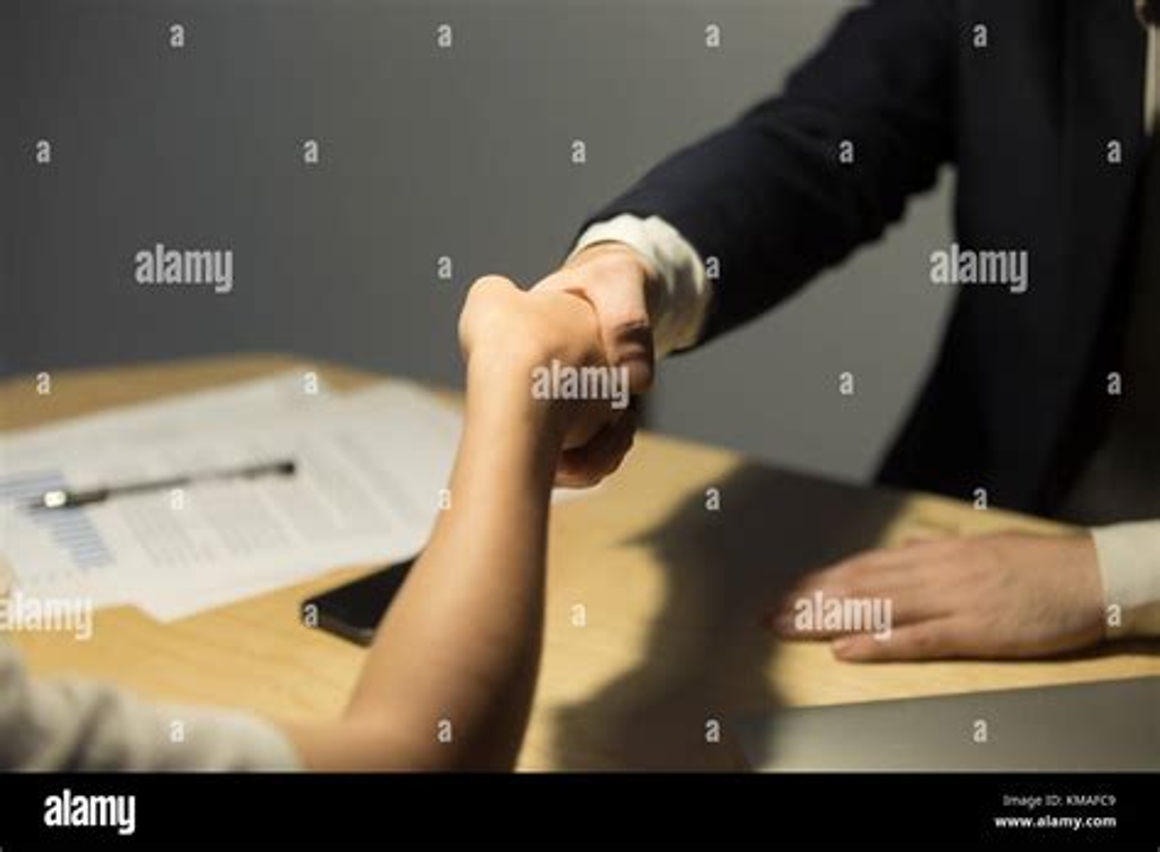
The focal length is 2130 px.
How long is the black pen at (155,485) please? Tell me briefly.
135 millimeters.
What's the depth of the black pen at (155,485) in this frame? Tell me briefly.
Depth: 1102 millimeters.
